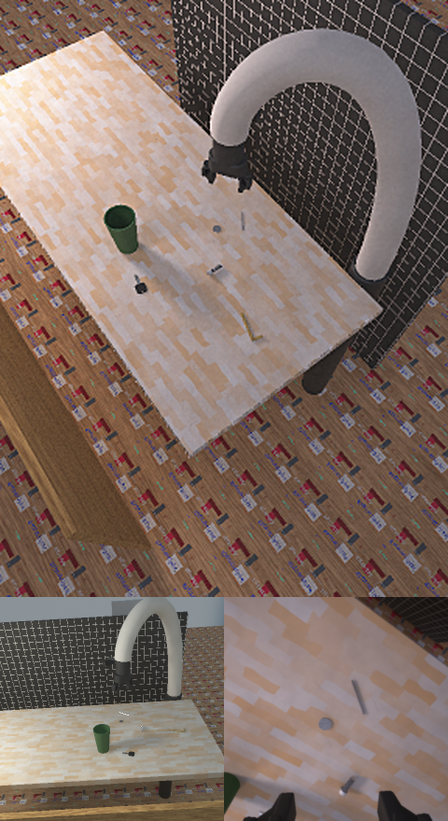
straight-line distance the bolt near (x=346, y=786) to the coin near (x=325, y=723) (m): 0.120
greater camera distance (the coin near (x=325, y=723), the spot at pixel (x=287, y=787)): spot at pixel (x=287, y=787)
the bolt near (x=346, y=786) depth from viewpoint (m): 0.306
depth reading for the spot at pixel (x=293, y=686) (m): 0.262
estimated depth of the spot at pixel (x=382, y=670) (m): 0.252
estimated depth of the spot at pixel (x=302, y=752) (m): 0.299
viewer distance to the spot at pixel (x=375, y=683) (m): 0.258
